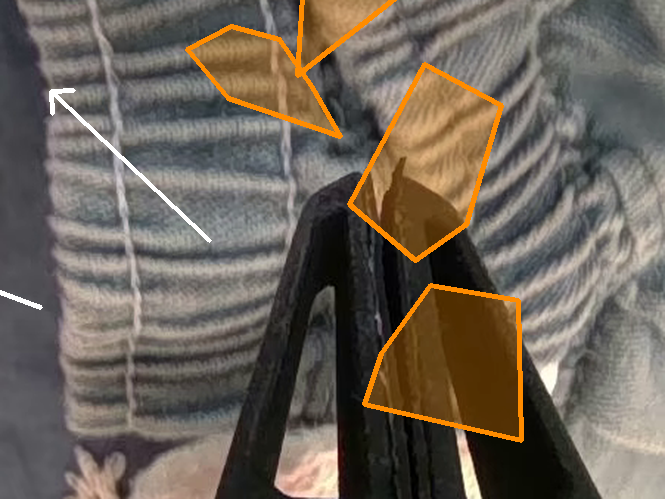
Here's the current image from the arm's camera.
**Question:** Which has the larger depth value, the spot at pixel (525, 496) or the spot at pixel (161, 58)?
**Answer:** Farther: the spot at pixel (161, 58)

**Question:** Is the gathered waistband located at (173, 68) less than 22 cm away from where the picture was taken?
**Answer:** yes

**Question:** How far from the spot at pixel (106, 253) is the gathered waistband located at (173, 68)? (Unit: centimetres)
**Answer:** Approximately 2.7 cm.

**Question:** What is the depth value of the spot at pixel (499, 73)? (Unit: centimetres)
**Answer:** 14.0 cm or so.

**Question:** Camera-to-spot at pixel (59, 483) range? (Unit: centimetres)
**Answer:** It's about 19.9 cm away.

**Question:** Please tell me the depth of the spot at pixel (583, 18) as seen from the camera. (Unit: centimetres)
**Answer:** I'd say 14.7 cm.

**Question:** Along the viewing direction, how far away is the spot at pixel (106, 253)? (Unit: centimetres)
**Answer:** 13.4 cm, roughly.

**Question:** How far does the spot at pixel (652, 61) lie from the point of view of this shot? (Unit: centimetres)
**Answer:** About 14.9 cm from the camera.

